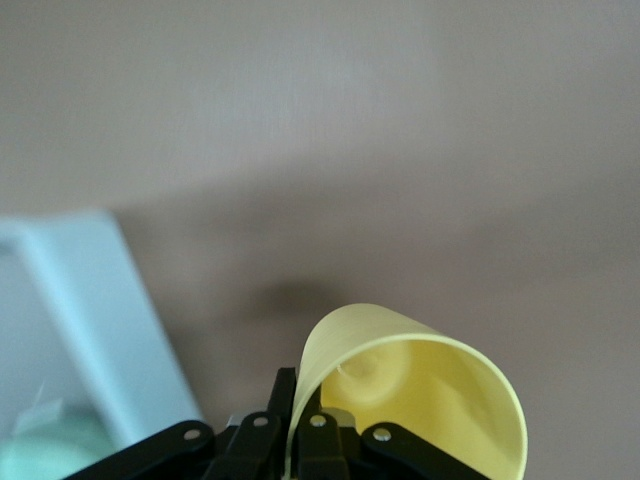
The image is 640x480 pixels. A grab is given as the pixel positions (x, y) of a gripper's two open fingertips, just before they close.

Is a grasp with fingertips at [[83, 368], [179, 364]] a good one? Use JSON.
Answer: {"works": true}

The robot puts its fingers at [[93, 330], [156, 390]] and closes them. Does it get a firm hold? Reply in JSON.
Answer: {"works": false, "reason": "finger_hits_object"}

